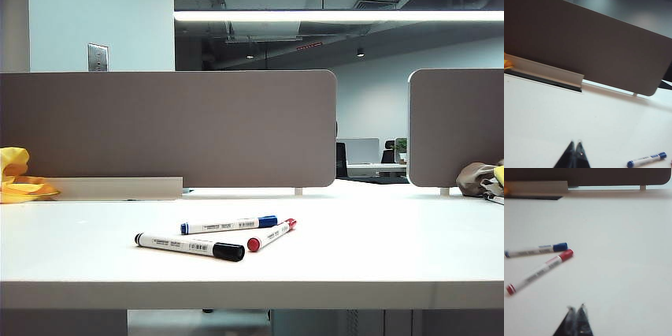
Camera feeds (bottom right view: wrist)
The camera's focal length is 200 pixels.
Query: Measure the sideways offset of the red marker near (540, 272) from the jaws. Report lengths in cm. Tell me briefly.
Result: Roughly 10.3 cm left.
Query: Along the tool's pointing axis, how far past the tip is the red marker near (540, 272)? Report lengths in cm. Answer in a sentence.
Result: The red marker near (540, 272) is 22.0 cm ahead.
